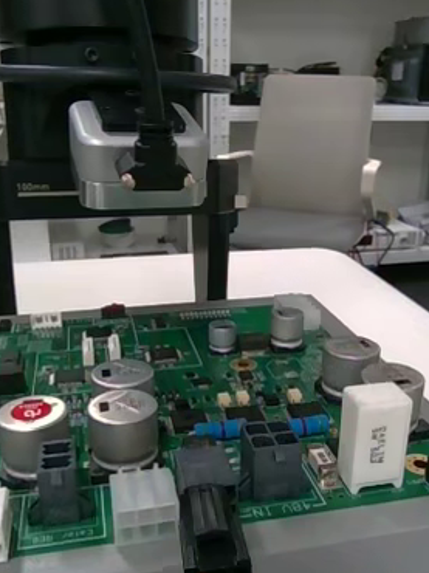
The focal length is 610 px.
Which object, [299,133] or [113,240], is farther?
[113,240]

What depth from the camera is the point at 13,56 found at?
0.252 meters

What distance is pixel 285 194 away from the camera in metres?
2.344

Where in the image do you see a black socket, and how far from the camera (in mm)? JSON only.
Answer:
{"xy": [203, 462], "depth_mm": 136}

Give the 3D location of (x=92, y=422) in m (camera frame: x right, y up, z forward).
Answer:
(-0.030, -0.034, 0.148)

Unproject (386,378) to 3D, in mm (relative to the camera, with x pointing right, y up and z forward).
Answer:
(48, -26, 167)

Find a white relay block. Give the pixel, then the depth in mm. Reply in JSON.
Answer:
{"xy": [375, 434], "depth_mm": 137}

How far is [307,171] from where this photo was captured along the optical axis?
2300 millimetres

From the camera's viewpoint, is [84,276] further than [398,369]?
Yes

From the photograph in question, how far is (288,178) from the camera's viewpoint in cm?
233.7

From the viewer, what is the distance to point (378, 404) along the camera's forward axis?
13.6 cm

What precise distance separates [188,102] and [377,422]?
0.519ft

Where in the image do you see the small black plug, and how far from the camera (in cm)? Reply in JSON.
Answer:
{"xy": [209, 536], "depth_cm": 11.4}

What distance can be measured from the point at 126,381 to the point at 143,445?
2.2 centimetres

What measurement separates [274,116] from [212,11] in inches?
19.84

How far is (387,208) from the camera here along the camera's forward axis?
10.888ft

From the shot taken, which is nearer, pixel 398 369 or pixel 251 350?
pixel 398 369

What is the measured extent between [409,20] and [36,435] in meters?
3.206

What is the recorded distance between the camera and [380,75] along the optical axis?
3046 mm

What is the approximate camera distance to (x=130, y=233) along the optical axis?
117.42 inches
